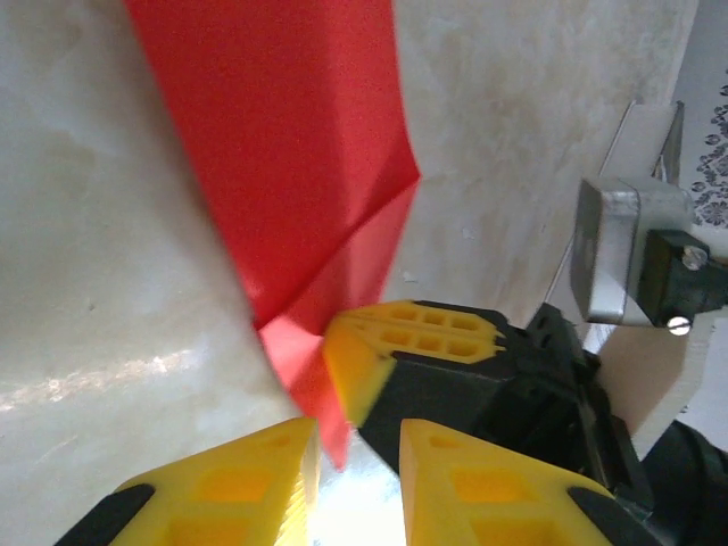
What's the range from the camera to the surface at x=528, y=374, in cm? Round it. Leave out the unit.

14

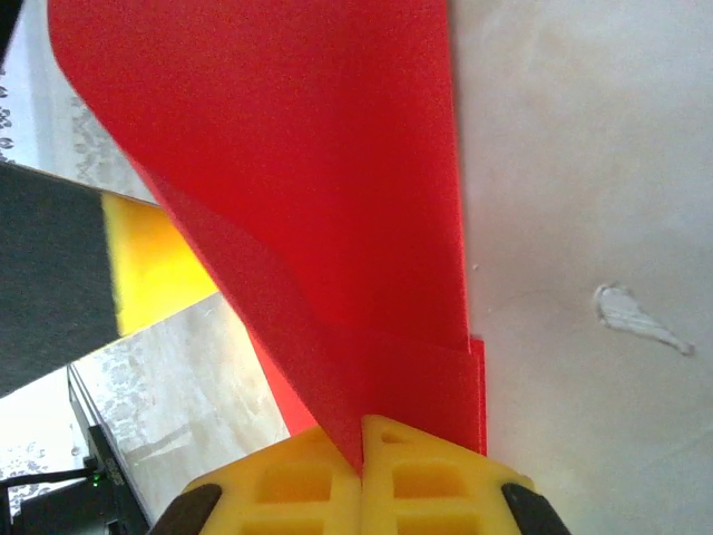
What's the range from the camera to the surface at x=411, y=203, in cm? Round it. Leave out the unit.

8

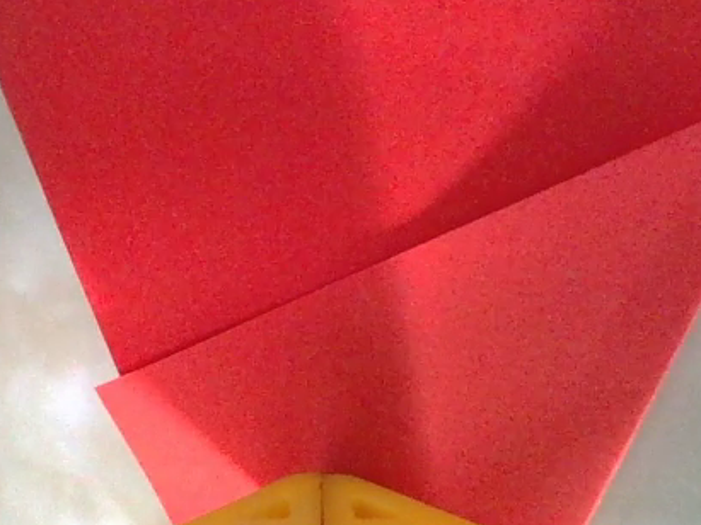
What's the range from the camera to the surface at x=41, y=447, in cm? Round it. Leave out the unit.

12

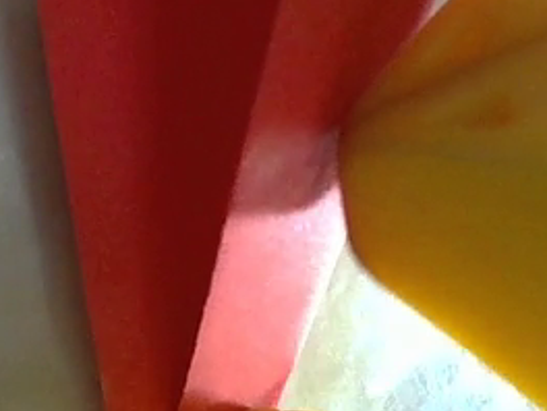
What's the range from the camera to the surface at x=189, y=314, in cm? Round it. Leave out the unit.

7

